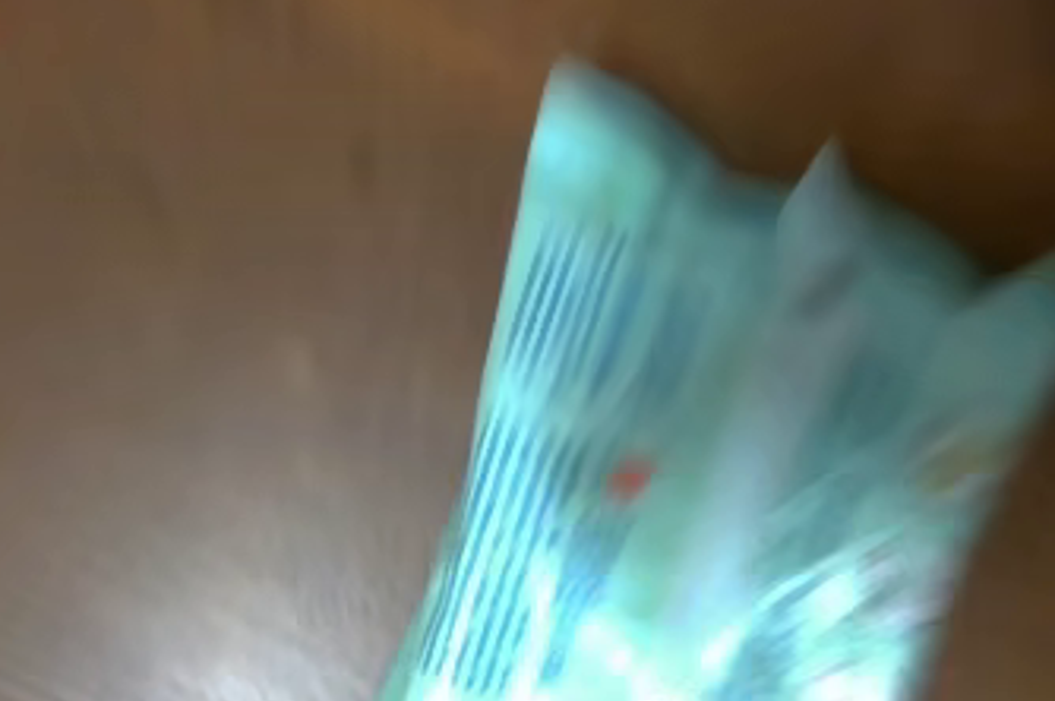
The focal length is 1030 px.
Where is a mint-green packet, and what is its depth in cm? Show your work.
Position in the image: (769, 377)
Edges: (462, 499), (927, 652)
Apparent size = √((927 − 462)² + (652 − 499)²) = 490 px
True size ≈ 7.9 cm
Distance = focal length × true size ÷ apparent size = 1030 × 7.9 ÷ 490 = 16.6 cm
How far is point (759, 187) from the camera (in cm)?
16.4
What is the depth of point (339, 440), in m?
0.178
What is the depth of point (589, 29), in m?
0.167
